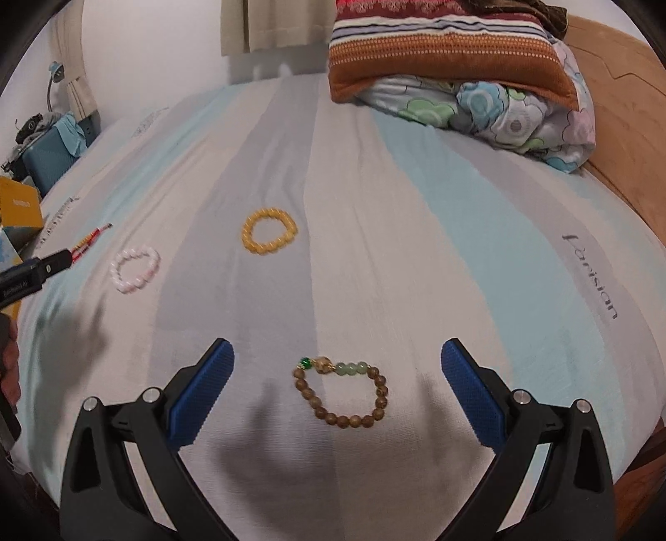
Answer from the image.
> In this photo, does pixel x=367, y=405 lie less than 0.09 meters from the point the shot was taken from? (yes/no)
no
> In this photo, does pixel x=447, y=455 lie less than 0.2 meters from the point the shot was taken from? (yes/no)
yes
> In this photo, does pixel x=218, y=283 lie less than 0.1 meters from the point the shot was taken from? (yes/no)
no
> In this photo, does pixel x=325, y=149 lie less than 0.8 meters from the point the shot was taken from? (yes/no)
yes
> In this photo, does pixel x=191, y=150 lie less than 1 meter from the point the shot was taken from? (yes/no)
yes
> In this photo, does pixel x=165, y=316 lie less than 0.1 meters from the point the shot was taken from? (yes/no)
no
